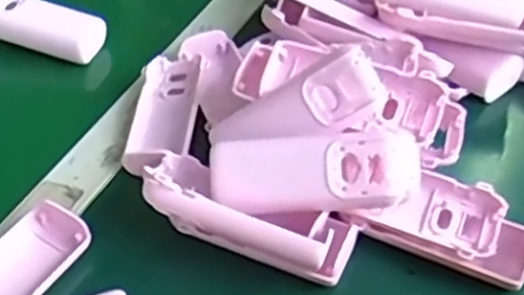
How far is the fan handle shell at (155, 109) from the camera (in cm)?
51.2
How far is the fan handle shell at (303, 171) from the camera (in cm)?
42.2
